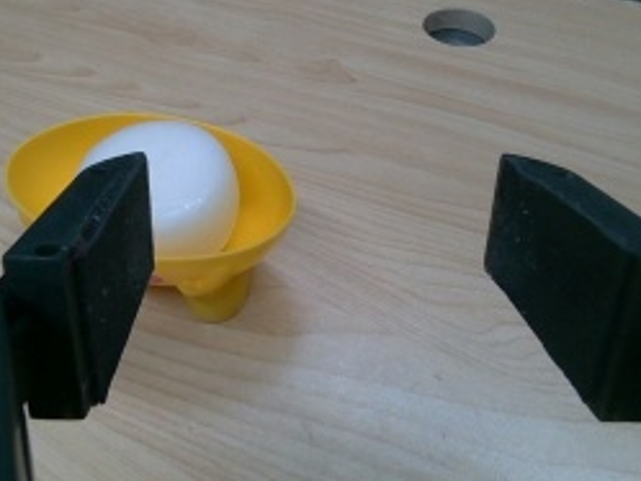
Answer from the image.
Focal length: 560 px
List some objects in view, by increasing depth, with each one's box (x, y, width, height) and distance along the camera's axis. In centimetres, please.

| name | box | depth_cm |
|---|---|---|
| yellow egg cup | [5, 113, 291, 209] | 21.5 |
| white egg | [80, 121, 159, 136] | 21.6 |

